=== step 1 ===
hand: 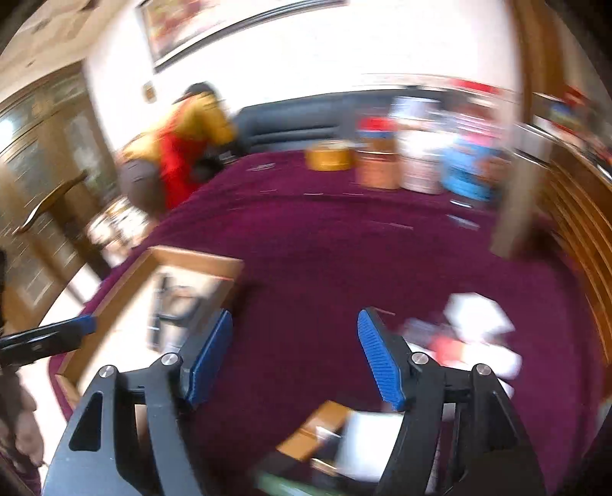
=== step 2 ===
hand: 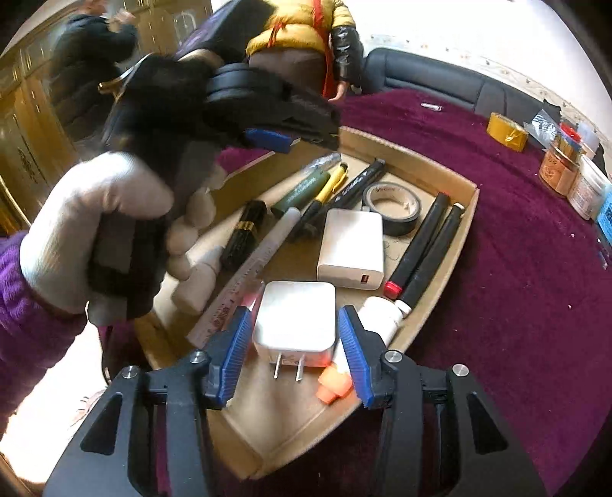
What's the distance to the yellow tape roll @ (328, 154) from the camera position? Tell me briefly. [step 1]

Estimated at 0.512 m.

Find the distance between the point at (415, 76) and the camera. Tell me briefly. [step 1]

Roughly 1.051 m from the viewpoint.

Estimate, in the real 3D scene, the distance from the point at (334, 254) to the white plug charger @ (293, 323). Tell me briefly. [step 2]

0.055 m or so.

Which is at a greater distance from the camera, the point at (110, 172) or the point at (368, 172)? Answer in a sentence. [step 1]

The point at (110, 172) sits farther back.

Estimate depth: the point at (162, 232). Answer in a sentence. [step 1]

The depth is 0.473 m.

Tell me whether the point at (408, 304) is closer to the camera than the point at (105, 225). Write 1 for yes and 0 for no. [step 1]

1

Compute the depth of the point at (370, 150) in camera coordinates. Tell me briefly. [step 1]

About 0.382 m.

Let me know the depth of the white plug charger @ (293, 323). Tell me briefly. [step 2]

Around 0.133 m.

